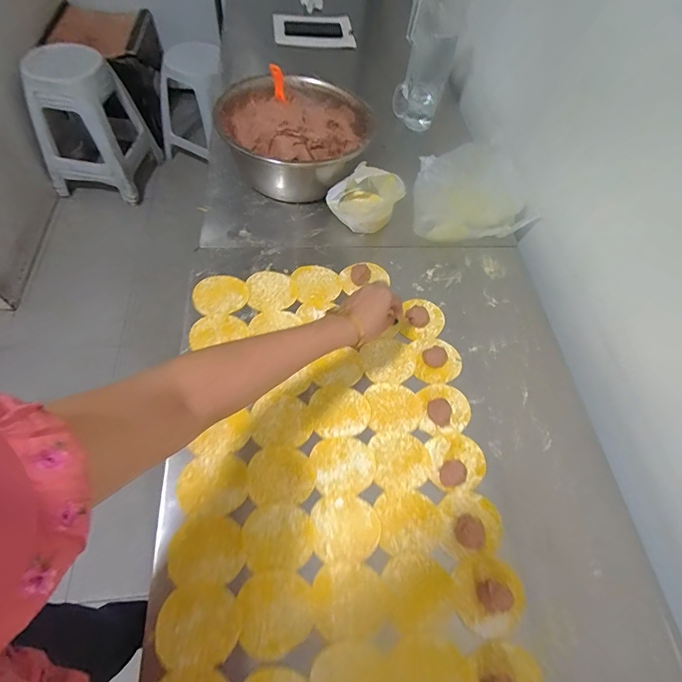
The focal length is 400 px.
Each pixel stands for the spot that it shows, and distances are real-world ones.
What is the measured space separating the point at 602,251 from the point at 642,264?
2.75 inches

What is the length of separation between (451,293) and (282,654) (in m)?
0.56

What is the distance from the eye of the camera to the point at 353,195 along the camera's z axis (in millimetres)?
774

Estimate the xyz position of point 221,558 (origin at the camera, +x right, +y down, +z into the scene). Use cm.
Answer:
(-13.9, 25.2, 47.0)

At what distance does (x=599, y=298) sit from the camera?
0.80 meters

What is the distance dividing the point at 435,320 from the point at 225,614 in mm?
496

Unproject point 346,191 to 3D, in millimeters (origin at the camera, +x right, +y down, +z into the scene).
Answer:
(10, -281, 759)

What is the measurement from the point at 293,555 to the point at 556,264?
0.73 m

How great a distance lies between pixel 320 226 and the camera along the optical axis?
76.5 cm

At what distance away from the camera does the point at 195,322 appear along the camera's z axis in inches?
25.00

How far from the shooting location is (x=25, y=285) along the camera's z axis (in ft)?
6.47

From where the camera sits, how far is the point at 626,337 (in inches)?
30.41

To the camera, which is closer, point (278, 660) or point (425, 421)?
point (278, 660)

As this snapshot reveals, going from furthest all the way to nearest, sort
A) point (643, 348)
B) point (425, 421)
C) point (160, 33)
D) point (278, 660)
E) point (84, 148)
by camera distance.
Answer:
point (160, 33), point (84, 148), point (643, 348), point (425, 421), point (278, 660)

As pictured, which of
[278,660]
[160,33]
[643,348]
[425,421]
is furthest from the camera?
[160,33]

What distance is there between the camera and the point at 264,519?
0.49m

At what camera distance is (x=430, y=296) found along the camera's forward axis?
2.300 ft

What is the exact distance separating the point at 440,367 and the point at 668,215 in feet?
1.65

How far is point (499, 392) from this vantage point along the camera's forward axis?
2.016 ft

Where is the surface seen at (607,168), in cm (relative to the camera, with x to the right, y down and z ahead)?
(48.9, -31.6, 74.0)

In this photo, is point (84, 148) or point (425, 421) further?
point (84, 148)

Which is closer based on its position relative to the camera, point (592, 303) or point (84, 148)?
point (592, 303)

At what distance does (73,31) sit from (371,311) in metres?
2.11
